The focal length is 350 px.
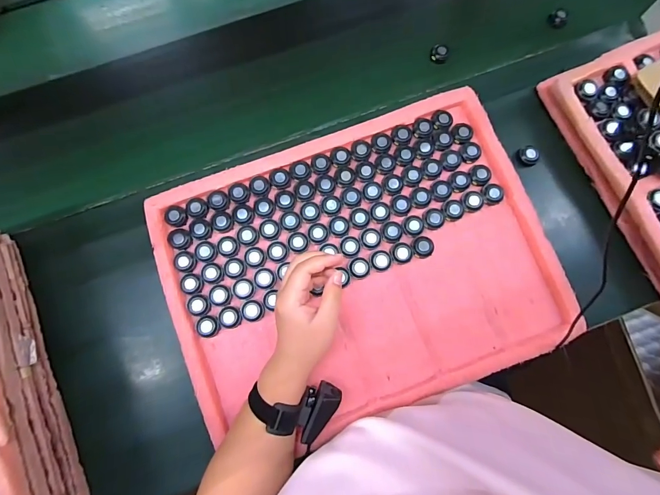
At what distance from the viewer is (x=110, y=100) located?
62.3 cm

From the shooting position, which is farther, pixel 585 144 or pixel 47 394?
pixel 585 144

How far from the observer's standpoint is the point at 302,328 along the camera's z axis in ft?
1.134

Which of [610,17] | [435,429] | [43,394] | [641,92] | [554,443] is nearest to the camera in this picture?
[554,443]

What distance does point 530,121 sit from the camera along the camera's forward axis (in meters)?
0.539

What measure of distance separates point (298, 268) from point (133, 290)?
33.0 cm

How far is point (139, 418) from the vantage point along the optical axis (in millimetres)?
503

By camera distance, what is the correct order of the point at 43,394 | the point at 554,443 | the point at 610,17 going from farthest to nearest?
the point at 610,17 → the point at 43,394 → the point at 554,443

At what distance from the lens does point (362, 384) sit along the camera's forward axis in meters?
0.452

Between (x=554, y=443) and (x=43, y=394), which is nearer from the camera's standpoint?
(x=554, y=443)

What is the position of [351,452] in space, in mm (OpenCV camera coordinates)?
(20, 188, 319)

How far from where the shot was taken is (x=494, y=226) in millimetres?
487

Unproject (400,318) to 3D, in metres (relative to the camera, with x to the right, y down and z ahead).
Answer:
(0.095, 0.096, 0.470)

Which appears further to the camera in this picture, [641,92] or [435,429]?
[641,92]

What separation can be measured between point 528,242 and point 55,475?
25.51 inches

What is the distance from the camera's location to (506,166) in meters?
0.493

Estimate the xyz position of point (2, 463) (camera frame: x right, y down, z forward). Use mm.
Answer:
(-317, 209, 337)

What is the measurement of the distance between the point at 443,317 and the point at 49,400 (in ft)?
1.686

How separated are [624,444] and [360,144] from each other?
2.371 ft

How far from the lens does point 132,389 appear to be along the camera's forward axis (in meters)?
0.511

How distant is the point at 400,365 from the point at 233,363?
0.720 feet

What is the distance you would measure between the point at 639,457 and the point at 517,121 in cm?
62.1

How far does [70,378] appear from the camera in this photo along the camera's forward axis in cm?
47.5
